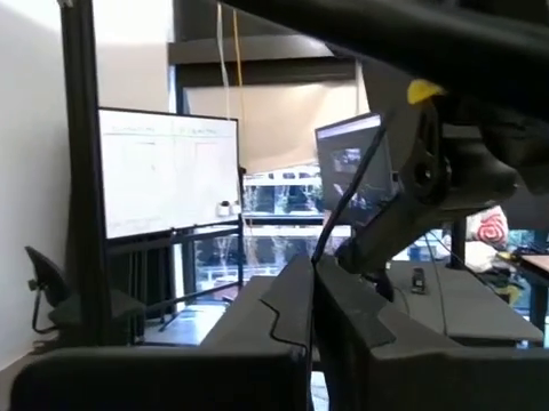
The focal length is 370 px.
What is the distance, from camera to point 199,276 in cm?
335.0

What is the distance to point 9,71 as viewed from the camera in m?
2.40

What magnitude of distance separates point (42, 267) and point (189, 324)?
162.1 cm

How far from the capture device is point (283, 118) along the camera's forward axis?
10.310ft

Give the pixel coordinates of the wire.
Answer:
[351, 187]

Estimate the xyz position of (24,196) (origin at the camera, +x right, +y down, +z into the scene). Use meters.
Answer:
(-1.702, -0.059, 2.506)

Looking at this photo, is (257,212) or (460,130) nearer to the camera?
(460,130)

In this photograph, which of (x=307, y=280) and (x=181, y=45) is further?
(x=181, y=45)

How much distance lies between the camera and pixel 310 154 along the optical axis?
317.3cm

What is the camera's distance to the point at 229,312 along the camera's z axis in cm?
111.3

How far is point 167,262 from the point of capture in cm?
300.8

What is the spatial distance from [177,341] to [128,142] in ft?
5.04

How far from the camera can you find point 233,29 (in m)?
3.03

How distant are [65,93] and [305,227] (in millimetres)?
2814

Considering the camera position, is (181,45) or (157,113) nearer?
(157,113)

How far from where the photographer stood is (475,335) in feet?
2.60

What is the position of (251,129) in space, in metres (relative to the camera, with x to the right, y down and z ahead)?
(-0.201, -0.654, 3.186)

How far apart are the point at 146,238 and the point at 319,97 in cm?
177.2
